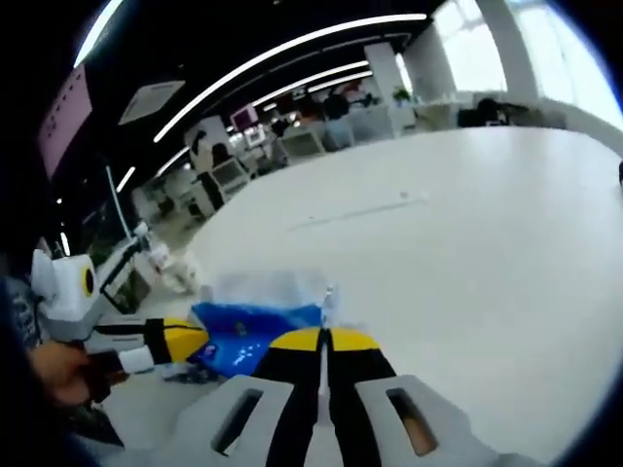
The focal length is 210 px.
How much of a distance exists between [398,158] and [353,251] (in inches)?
16.75

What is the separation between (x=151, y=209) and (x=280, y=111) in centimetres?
412.0

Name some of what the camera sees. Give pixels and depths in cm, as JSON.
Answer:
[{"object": "blue tissue pack", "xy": [248, 336], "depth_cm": 15.9}]

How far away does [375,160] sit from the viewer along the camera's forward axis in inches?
24.90

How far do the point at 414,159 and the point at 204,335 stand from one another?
625 millimetres

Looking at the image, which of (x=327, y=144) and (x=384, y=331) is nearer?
(x=384, y=331)

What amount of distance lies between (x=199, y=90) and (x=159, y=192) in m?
2.78

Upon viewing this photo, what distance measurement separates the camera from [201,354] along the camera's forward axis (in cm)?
14.4

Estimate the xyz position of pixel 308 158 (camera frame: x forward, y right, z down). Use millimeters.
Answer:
(2067, -141, -840)

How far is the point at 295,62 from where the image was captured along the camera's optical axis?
4047mm

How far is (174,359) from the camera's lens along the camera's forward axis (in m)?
0.12

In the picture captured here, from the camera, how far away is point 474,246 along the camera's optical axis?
22.0 centimetres

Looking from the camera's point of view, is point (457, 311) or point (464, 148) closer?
point (457, 311)

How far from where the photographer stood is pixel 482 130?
60.0 centimetres

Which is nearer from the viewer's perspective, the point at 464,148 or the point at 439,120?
the point at 464,148

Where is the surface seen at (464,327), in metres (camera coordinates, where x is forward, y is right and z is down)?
(0.151, 0.139, 0.087)

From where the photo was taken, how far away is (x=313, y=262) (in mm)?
319

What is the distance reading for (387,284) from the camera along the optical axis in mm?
234
